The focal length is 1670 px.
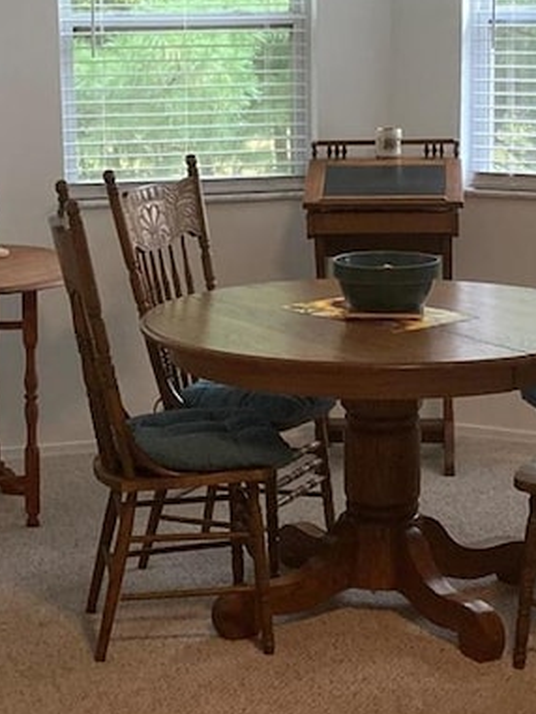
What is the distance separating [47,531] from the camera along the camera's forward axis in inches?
184

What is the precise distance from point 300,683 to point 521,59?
2.70 metres

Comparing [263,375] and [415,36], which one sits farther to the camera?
[415,36]

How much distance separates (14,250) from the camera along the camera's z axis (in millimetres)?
5113

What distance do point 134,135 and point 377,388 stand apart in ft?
7.76

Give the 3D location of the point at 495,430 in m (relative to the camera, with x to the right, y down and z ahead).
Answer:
(0.77, 0.25, 5.65)

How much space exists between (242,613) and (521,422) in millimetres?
2058

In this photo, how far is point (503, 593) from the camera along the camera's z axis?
4083mm

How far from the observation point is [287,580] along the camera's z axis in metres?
3.86

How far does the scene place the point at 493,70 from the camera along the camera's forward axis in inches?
219

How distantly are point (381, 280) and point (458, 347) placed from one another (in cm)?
37

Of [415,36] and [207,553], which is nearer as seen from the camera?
[207,553]

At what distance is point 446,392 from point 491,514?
1.39 m

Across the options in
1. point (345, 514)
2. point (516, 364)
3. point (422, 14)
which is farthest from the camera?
point (422, 14)

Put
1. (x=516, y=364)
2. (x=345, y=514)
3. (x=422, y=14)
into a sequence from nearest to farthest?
(x=516, y=364), (x=345, y=514), (x=422, y=14)

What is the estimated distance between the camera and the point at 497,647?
12.0ft

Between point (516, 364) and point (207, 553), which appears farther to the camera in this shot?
point (207, 553)

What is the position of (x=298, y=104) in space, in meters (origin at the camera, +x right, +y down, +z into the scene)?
(0.10, -0.86, 5.62)

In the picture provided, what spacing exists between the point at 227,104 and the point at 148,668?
8.06 ft

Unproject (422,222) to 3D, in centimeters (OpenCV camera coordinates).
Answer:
(46, -41, 501)

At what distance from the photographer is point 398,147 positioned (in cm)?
527

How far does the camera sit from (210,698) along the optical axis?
137 inches

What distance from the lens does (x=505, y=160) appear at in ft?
18.4
